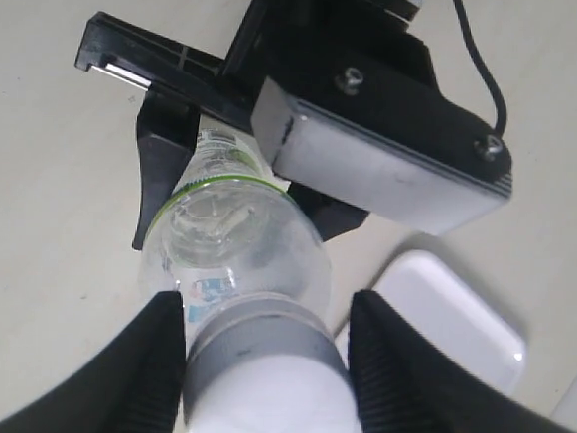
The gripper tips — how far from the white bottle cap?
4 cm
